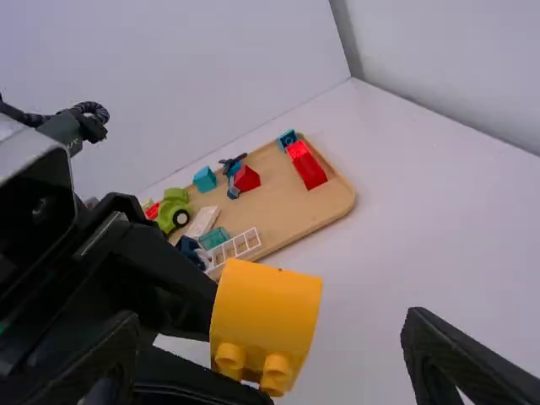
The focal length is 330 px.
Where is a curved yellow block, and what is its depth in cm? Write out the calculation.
Pixel: (267, 308)
Endpoints: (212, 318), (311, 341)
Size in pixels = √((311 − 212)² + (341 − 318)²) = 102 px
True size ≈ 3.1 cm
Depth = focal length × true size / size in pixels = 330 × 3.1 / 102 = 10.0 cm
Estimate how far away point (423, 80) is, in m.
0.523
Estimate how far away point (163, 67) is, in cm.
62.6
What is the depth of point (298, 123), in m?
0.660
